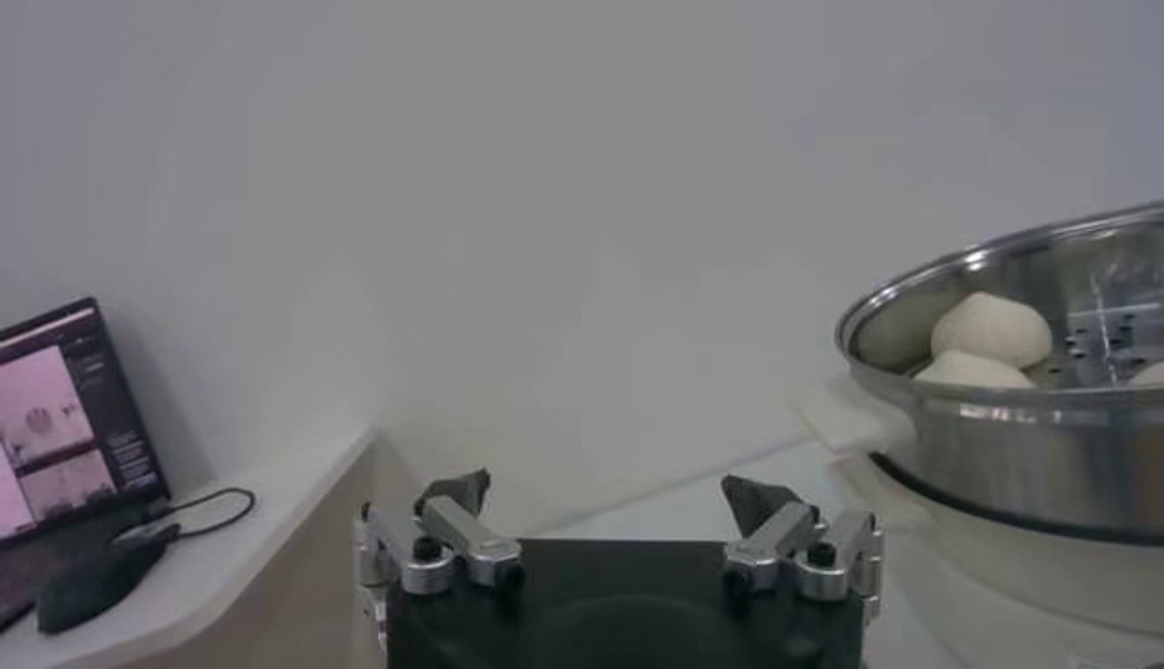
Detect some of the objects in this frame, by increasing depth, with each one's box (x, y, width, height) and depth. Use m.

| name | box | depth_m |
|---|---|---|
| metal steamer pot | [837, 202, 327, 343] | 0.253 |
| white electric cooker | [547, 442, 617, 227] | 0.355 |
| white steamed bun | [915, 351, 120, 38] | 0.369 |
| white steamed bun | [931, 293, 120, 76] | 0.428 |
| black computer mouse | [36, 524, 144, 110] | 0.462 |
| black laptop | [0, 298, 169, 331] | 0.693 |

